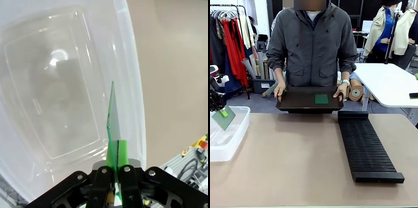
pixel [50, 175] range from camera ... 316 millimeters
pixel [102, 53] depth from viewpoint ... 268 millimeters
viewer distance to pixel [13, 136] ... 255 millimeters
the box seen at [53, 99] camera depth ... 264 millimeters
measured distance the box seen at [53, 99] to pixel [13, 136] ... 106 millimeters
